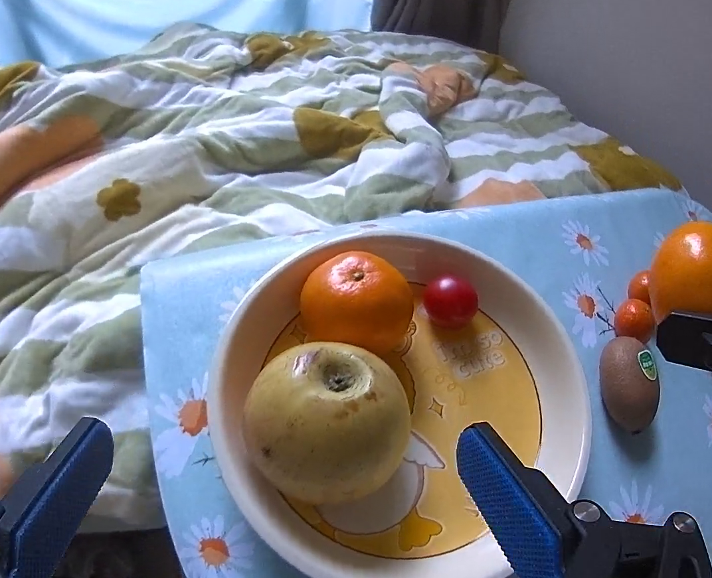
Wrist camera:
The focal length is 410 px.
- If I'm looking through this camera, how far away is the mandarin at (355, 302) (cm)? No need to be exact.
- It's about 20cm away.
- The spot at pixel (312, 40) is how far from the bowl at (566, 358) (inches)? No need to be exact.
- About 41in, straight-line.
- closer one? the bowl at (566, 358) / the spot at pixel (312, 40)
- It looks like the bowl at (566, 358) is nearer.
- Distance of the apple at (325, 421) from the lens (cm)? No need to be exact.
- 14cm or so.
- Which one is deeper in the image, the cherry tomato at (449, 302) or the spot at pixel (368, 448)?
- The cherry tomato at (449, 302) is more distant.
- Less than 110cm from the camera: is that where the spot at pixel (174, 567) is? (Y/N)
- Y
